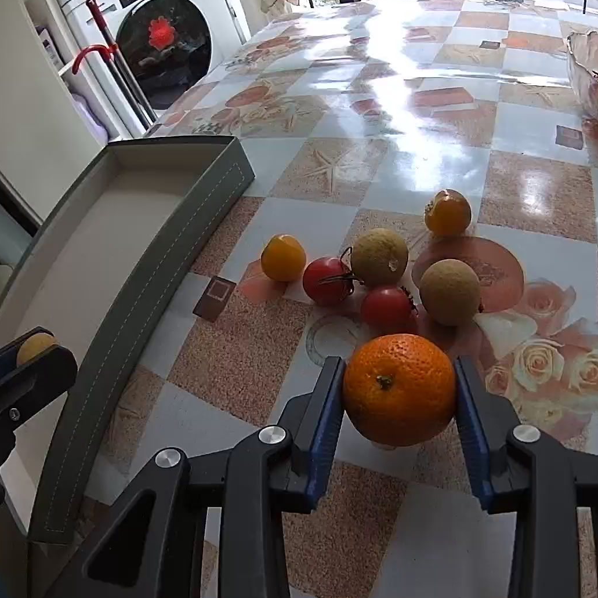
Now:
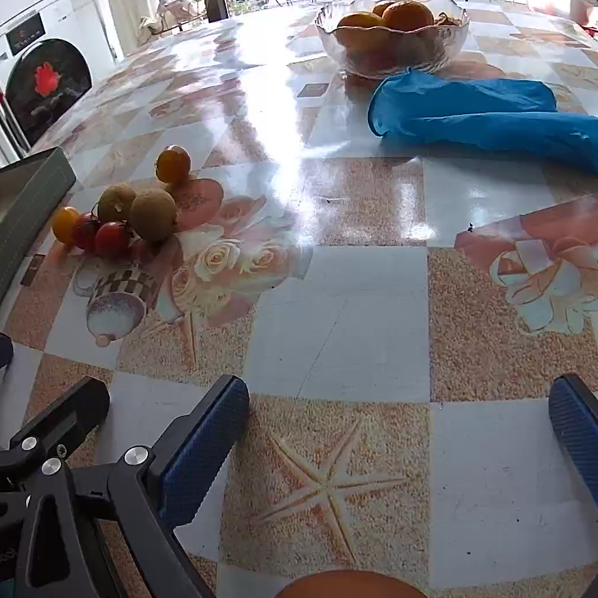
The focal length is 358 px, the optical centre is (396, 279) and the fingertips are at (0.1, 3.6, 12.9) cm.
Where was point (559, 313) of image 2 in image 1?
out of view
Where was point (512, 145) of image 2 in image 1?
out of view
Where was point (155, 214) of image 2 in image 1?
[466, 298]
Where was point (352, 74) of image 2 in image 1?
out of view
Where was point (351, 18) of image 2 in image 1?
out of view
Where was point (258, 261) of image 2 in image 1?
[585, 376]
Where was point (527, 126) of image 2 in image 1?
out of view
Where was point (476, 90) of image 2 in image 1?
out of view
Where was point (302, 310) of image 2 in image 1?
out of view
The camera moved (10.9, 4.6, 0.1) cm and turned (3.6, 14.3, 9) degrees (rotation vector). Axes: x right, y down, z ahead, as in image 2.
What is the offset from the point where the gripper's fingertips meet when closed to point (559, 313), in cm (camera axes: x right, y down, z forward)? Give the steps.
In image 1: out of view, so can't triangulate
Estimated depth ≈ 12.9 cm
Right of the camera ≈ 6.4 cm
Down from the camera ≈ 1.3 cm
Offset = (right, down, depth) - fingertips = (6.4, 1.3, 12.9) - (0.1, 3.6, 12.9) = (6.3, -2.3, 0.0) cm
Between the fingers? no
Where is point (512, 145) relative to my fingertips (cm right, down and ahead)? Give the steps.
In image 1: out of view, so can't triangulate
Estimated depth ≈ 17.7 cm
Right of the camera ≈ 6.3 cm
Down from the camera ≈ -7.2 cm
Offset = (right, down, depth) - fingertips = (6.3, -7.2, 17.7) - (0.1, 3.6, 12.9) = (6.2, -10.8, 4.8) cm
Between the fingers? no
